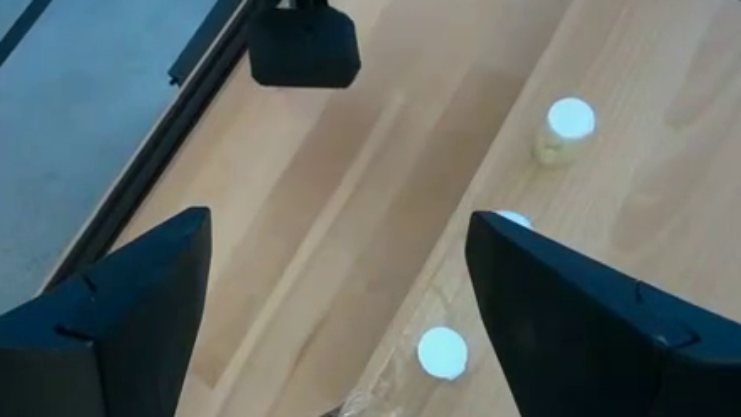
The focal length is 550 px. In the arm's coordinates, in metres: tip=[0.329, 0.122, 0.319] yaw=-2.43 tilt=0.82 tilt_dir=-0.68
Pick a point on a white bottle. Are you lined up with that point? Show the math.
White bottle: pixel (566, 130)
Going straight down, the gripper lands at: (390, 357)
Offset right in the image ~ 0.117 m
Offset up in the image ~ 0.121 m
Image right, in the arm's axes = (cos(yaw), sin(yaw)) = (cos(-2.43), sin(-2.43)) = (-0.757, -0.653)
Image up, in the arm's axes = (-sin(yaw), cos(yaw)) = (0.653, -0.757)
Move = offset right * image right + offset up * image up = 0.117 * (-0.757, -0.653) + 0.121 * (0.653, -0.757) = (-0.010, -0.168) m
Goal = tip + move = (0.329, 0.122) + (-0.010, -0.168) = (0.319, -0.046) m
Length of the move = sqrt((-0.010)**2 + (-0.168)**2) = 0.168 m
Lined up (within 0.02 m)? 0.168 >= 0.02, so no
